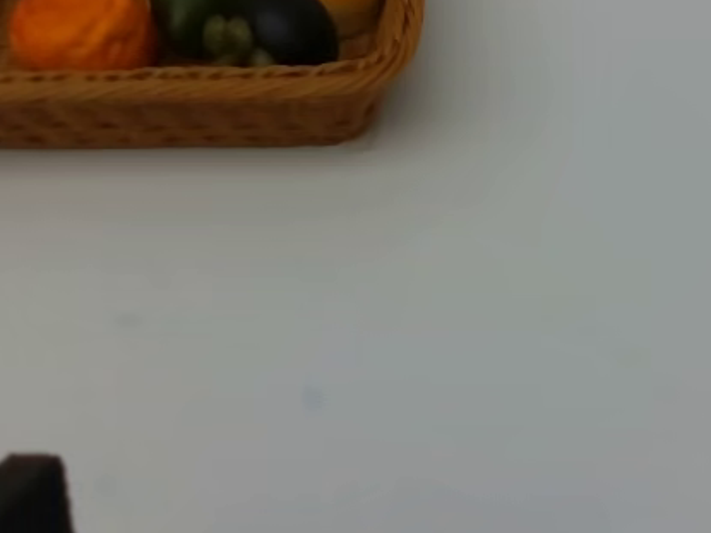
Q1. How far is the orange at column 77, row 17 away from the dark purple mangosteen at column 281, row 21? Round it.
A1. 11 centimeters

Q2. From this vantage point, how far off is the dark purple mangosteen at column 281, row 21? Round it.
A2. 52 centimeters

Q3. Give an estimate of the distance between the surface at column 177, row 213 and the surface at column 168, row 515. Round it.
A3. 17 centimeters

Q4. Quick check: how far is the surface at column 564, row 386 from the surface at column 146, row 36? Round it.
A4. 29 centimeters

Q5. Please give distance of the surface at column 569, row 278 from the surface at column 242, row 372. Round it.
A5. 15 centimeters

